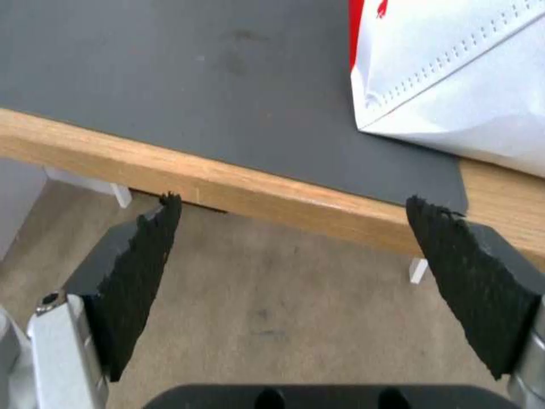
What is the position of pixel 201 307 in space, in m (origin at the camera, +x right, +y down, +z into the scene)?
(-0.256, 0.262, 0.985)

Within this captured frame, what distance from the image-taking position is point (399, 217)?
0.641ft

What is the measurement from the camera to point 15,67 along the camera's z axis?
297 mm

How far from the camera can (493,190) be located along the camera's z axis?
20.6 centimetres

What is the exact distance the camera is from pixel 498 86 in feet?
0.617

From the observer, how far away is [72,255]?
109.5 centimetres

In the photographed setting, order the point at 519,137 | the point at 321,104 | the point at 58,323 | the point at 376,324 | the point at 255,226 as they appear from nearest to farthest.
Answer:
1. the point at 58,323
2. the point at 519,137
3. the point at 321,104
4. the point at 376,324
5. the point at 255,226

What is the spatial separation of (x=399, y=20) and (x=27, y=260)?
4.543 feet

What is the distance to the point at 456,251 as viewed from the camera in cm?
9.9

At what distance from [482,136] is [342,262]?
0.916 metres

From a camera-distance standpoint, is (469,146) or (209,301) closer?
(469,146)

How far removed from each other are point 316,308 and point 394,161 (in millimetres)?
819

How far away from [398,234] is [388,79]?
93 mm

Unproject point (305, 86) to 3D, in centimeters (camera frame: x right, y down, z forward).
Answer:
(3.2, -9.5, 29.1)

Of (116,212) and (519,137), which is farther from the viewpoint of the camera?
(116,212)

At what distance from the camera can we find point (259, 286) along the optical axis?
3.396ft

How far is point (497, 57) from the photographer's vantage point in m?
0.181

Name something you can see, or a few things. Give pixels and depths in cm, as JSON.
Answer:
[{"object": "bag", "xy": [454, 74], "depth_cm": 19.6}]
